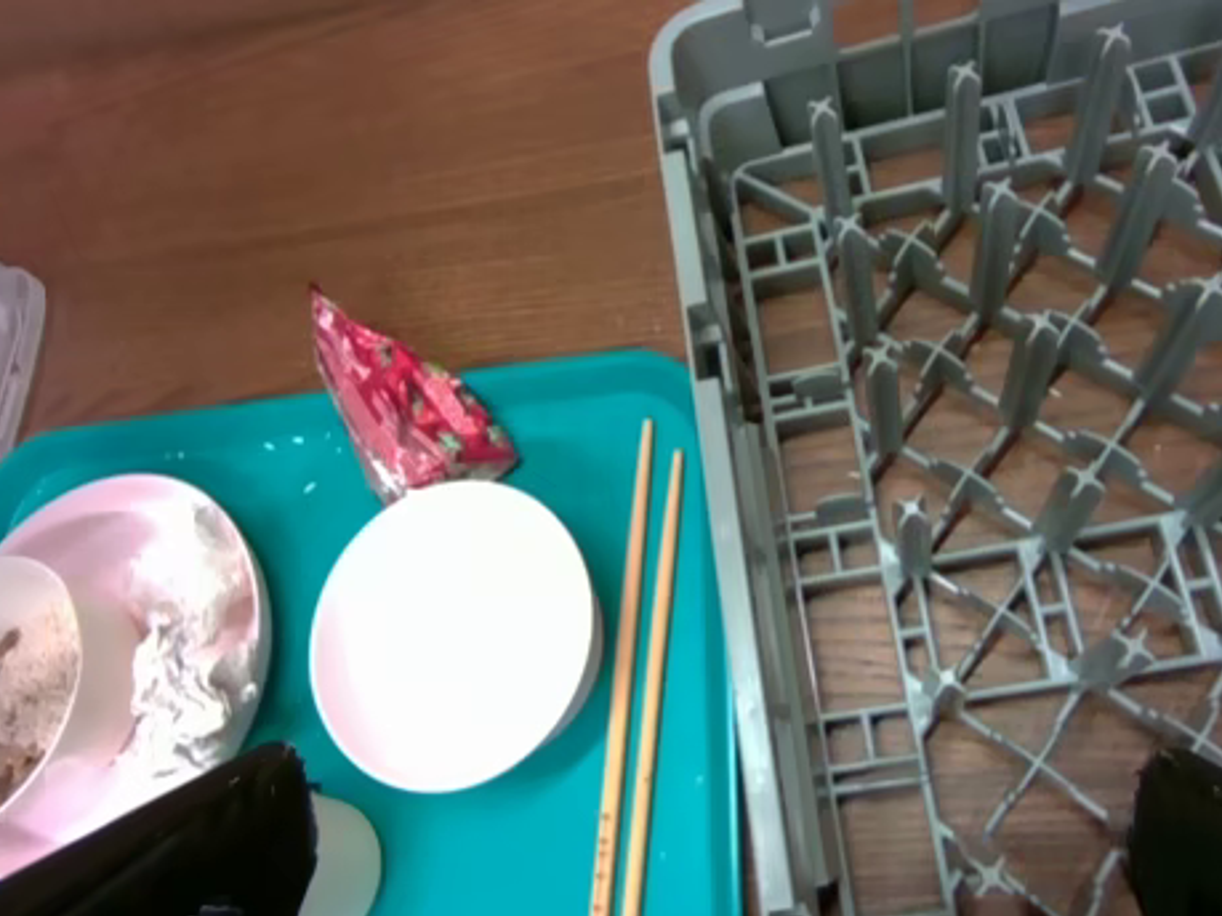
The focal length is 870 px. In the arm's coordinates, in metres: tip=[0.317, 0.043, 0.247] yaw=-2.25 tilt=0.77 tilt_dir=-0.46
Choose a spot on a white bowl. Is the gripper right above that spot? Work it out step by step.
White bowl: pixel (456, 629)
Spot straight below the gripper: (853, 772)
Error right in the image ≈ -0.168 m
Error up in the image ≈ 0.056 m
Image right, in the arm's axes = (cos(yaw), sin(yaw)) = (cos(-2.25), sin(-2.25)) = (-0.628, -0.778)
Image up, in the arm's axes = (-sin(yaw), cos(yaw)) = (0.778, -0.628)
Move = error right × image right + error up × image up = -0.168 × (-0.628, -0.778) + 0.056 × (0.778, -0.628) = (0.149, 0.096) m
Goal = tip + move = (0.317, 0.043) + (0.149, 0.096) = (0.466, 0.139) m
Length of the move = √(0.149² + 0.096²) = 0.177 m
Lined up (within 0.02 m)? 0.177 ≥ 0.02, so no
